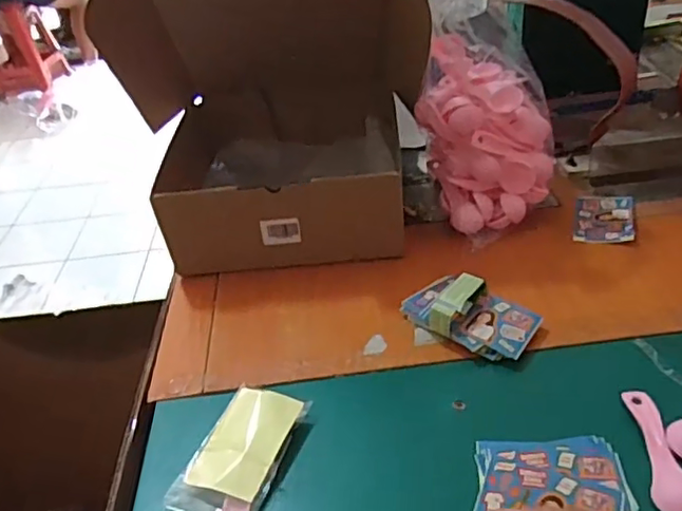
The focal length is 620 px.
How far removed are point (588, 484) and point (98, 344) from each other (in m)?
0.81

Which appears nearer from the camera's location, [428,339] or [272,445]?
[272,445]

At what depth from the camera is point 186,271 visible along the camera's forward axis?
68.2 centimetres

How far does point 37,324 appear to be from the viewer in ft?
3.01

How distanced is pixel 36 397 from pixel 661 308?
84.6cm

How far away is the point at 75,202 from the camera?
7.736 feet

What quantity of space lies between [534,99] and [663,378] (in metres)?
0.34

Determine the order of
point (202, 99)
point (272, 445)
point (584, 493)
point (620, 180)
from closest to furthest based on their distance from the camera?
point (584, 493)
point (272, 445)
point (620, 180)
point (202, 99)

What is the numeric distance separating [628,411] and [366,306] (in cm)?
24.4

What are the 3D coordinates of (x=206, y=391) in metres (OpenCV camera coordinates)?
(-0.118, 0.119, 0.546)

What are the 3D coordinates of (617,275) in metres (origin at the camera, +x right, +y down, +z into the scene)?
(0.275, 0.019, 0.621)

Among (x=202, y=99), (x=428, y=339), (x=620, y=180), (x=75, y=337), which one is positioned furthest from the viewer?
(x=75, y=337)

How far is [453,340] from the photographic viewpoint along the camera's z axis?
1.806 ft

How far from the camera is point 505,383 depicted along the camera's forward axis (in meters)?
0.52

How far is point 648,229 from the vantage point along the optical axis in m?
0.67

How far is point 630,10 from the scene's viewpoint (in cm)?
96.4

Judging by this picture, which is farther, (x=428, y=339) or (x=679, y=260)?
(x=679, y=260)

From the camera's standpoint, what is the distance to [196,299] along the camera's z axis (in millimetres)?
656

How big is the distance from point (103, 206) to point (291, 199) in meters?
1.95

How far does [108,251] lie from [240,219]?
5.936 ft

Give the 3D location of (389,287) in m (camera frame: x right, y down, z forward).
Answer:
(0.048, 0.032, 0.627)

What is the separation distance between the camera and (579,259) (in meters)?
0.65

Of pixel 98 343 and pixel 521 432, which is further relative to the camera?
pixel 98 343
